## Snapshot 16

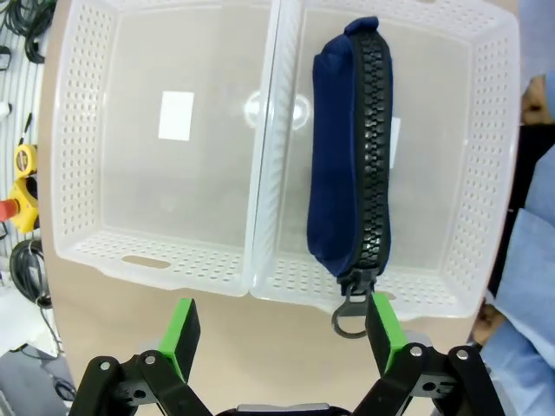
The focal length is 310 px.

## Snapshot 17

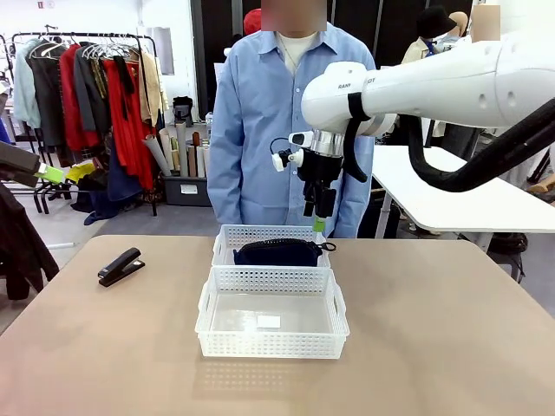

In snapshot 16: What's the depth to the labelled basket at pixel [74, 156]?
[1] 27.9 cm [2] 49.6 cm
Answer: [1] 27.9 cm
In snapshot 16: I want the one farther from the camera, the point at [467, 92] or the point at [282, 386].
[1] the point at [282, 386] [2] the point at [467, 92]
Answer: [1] the point at [282, 386]
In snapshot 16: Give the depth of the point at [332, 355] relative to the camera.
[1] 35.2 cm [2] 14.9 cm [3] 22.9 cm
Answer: [1] 35.2 cm
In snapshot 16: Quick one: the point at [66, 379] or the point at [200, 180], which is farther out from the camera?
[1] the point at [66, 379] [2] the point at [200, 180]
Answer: [1] the point at [66, 379]
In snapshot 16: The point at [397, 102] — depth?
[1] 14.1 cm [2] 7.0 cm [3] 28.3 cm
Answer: [3] 28.3 cm
